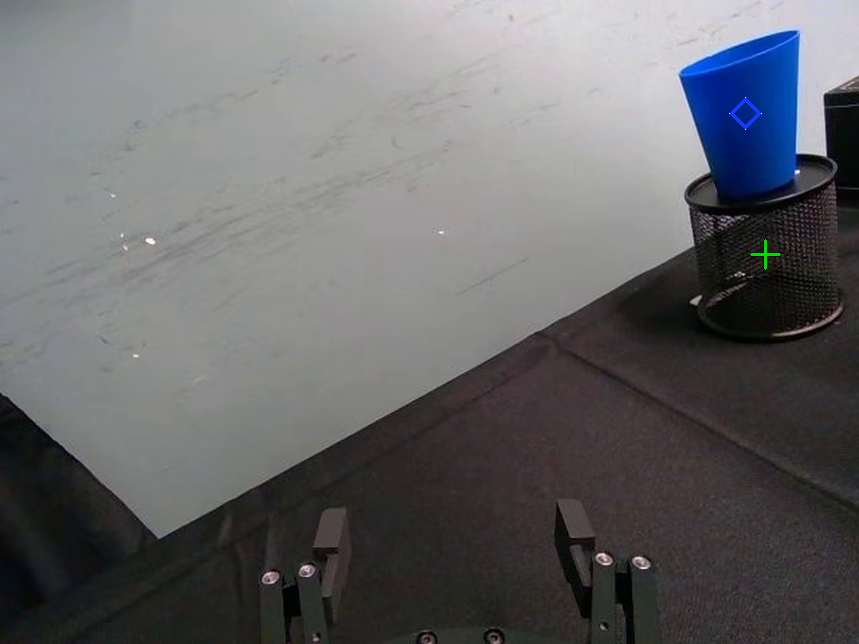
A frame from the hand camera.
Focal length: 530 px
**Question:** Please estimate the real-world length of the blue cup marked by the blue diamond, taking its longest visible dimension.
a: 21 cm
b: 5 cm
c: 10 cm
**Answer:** c

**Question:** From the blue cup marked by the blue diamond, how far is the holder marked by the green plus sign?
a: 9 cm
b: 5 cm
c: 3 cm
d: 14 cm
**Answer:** a

